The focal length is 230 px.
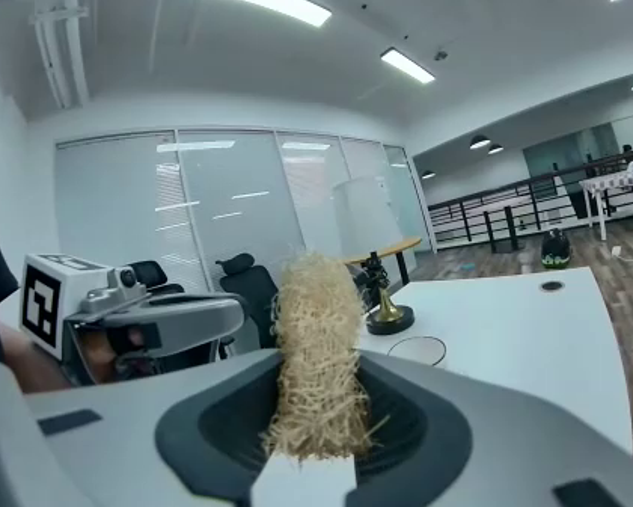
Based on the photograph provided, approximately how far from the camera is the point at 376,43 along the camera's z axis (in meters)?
2.648

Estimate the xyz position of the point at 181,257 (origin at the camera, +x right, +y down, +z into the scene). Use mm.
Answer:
(-1192, 42, 1856)

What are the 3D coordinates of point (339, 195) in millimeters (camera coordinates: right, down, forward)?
(56, -139, 532)

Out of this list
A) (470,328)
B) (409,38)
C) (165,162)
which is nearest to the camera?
(470,328)

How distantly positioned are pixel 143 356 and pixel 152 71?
9.933 ft

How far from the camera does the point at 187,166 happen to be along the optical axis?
1943 mm

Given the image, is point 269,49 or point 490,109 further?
point 490,109

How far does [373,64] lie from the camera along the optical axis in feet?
10.141

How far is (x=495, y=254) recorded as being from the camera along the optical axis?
9.873 ft

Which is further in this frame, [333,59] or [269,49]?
[333,59]

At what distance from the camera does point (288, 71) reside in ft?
9.062

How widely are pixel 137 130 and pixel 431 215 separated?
5.353 meters

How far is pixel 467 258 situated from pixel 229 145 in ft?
12.441

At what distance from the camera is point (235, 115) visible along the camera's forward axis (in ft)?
7.506

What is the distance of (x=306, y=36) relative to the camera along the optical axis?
2.326 metres

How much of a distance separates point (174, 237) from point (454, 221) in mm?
4852

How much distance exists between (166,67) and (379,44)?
3036mm

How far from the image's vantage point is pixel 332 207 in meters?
2.905

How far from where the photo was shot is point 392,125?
422.6 centimetres

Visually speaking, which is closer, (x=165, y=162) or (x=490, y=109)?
(x=165, y=162)

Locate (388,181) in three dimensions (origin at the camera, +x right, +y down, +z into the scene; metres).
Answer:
(1.248, -1.245, 3.751)

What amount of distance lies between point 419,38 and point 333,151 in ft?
8.213

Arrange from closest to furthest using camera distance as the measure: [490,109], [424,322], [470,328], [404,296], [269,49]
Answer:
[470,328]
[424,322]
[404,296]
[269,49]
[490,109]
